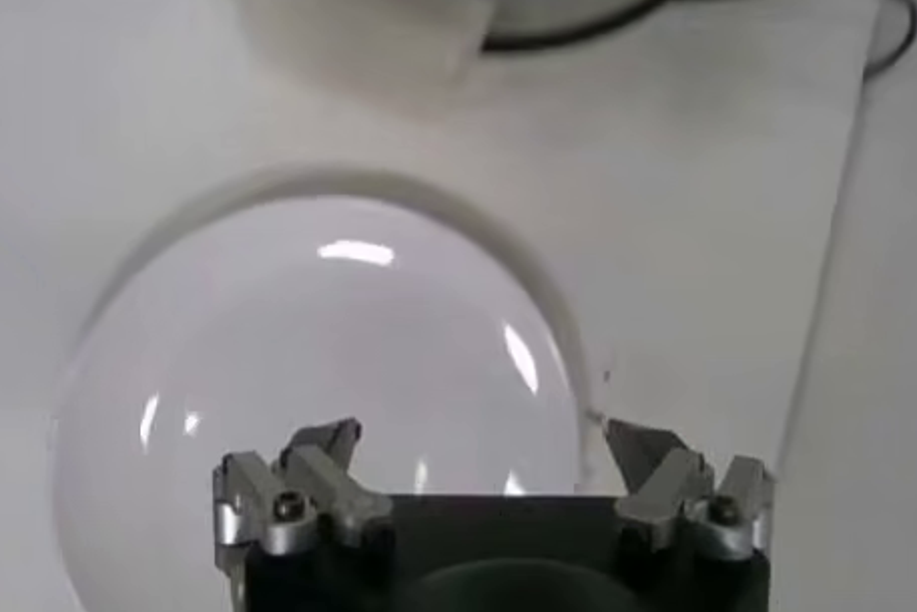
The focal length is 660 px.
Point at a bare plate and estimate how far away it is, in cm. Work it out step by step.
Location: (306, 368)
Opposite edges: (54, 495), (530, 302)
Apparent span = √((530 - 54)² + (495 - 302)²) = 514 px
Real span ≈ 29.9 cm
Distance from the camera = focal length × real span / apparent span = 660 × 29.9 / 514 = 38.4 cm
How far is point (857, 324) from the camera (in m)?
0.46
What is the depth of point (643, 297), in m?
0.46
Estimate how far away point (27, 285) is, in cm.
38.5
